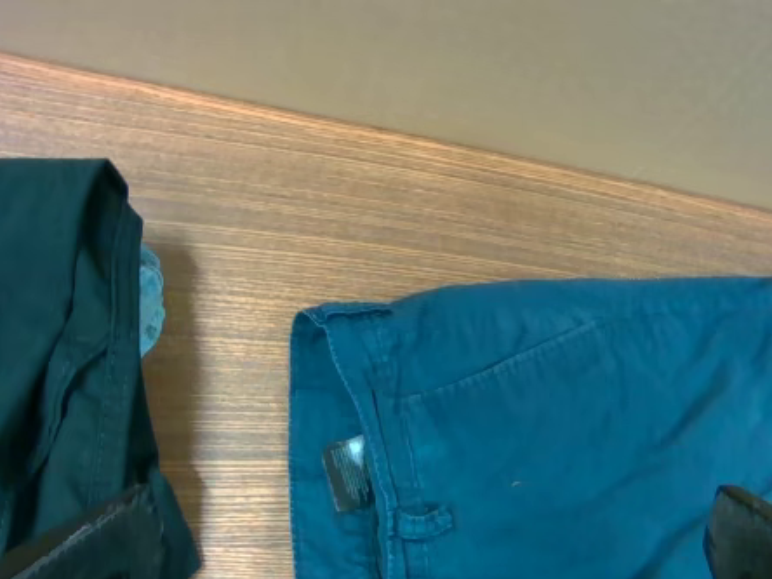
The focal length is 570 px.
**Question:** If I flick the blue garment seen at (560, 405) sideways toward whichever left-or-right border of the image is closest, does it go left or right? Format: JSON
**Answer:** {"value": "right"}

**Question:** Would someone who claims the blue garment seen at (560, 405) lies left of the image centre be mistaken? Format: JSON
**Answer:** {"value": "yes"}

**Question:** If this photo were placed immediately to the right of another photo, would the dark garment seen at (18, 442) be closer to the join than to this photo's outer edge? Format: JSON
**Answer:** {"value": "yes"}

